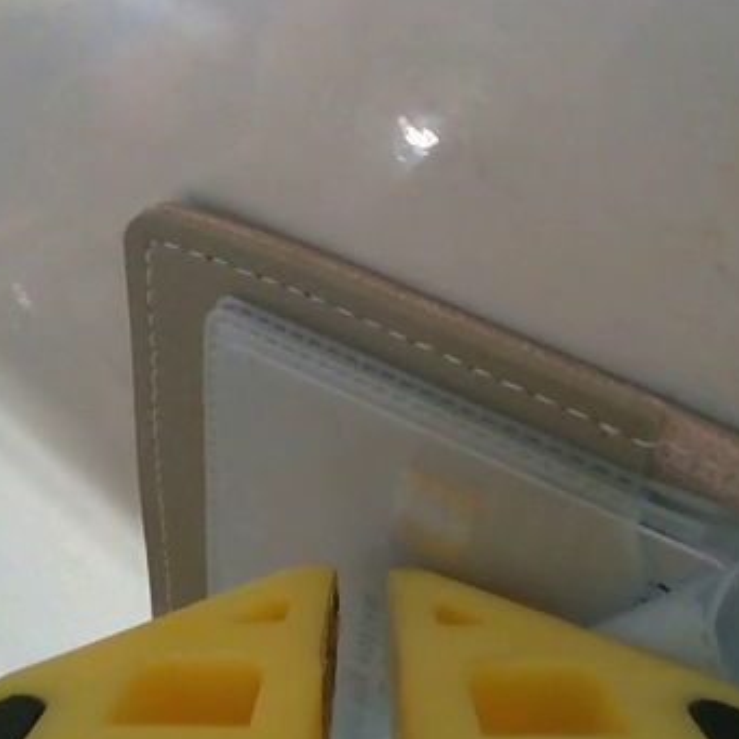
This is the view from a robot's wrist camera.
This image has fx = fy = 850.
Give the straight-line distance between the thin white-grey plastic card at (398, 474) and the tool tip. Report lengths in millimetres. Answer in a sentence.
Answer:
From the fingertips, the distance to the thin white-grey plastic card at (398, 474) comes to 16 mm.
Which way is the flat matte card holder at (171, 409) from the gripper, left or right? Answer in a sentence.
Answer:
The lateral correction needed for the flat matte card holder at (171, 409) is to the left.
